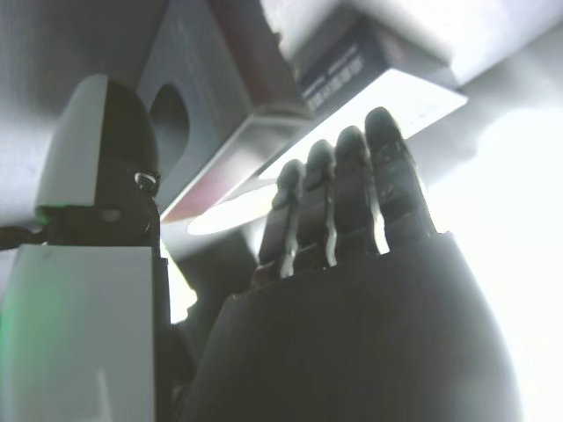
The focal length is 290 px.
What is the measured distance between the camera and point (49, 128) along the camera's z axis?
18.0 cm
